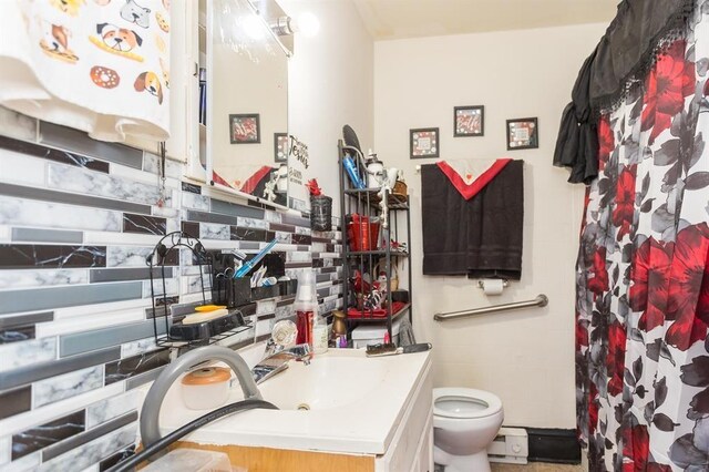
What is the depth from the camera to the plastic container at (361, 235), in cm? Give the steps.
Edge pixels: (358, 214), (358, 251)
Physical size across the view ≈ 17.2 cm
Size in pixels = 251 - 214 = 37 px
Focal length ≈ 430 px
Distance = focal length * physical size / size in pixels = 430 * 17.2 / 37 = 199.9 cm
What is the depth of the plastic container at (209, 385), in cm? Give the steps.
Edge pixels: (180, 387), (230, 387)
Physical size across the view ≈ 10.1 cm
Size in pixels = 230 - 180 = 50 px
Distance = focal length * physical size / size in pixels = 430 * 10.1 / 50 = 86.9 cm
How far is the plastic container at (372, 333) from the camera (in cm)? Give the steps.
Edge pixels: (351, 338), (398, 331)
Physical size across the view ≈ 20.4 cm
Size in pixels = sqrt((398 - 351)^2 + (338 - 331)^2) = 48 px
Distance = focal length * physical size / size in pixels = 430 * 20.4 / 48 = 182.8 cm
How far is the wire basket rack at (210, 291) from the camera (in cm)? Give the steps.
Edge pixels: (181, 232), (181, 352)
Physical size across the view ≈ 23.2 cm
Size in pixels = 352 - 232 = 120 px
Distance = focal length * physical size / size in pixels = 430 * 23.2 / 120 = 83.1 cm
